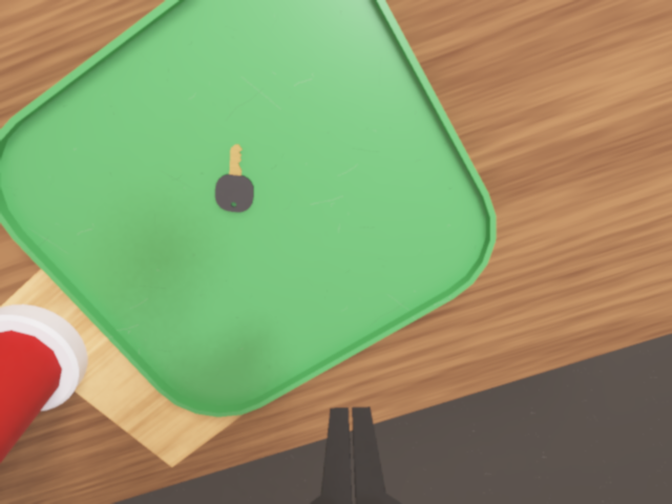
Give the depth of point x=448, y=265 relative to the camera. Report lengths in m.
0.392 meters

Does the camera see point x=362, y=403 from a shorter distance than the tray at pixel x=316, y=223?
no

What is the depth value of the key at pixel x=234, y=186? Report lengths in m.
0.359 meters

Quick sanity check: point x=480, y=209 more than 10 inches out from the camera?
yes

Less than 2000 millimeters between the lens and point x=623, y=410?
yes

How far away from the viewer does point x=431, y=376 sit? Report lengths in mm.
434 millimeters

